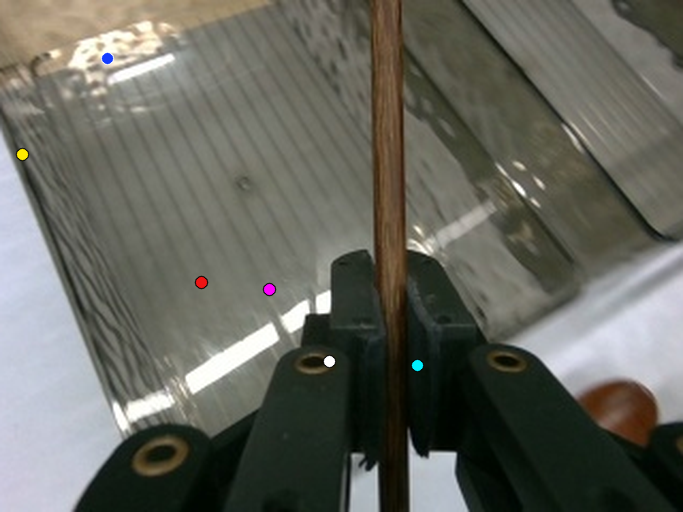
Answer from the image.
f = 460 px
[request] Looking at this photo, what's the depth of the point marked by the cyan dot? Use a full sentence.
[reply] The depth of the point marked by the cyan dot is 83 mm.
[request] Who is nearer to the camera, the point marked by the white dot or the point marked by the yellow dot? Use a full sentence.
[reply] Between the point marked by the white dot and the point marked by the yellow dot, the one more in the foreground is the point marked by the white dot.
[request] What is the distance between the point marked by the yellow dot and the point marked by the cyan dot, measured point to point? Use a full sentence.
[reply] The estimated distance from the point marked by the cyan dot to the point marked by the yellow dot is 158 mm.
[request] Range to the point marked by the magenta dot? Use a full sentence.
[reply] The distance between the lens and the point marked by the magenta dot is 224 mm.
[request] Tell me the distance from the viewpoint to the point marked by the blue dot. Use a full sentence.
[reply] The depth of the point marked by the blue dot is 263 mm.
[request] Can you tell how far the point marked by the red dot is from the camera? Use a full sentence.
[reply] Relative to the camera, the point marked by the red dot sits at a depth of 222 mm.
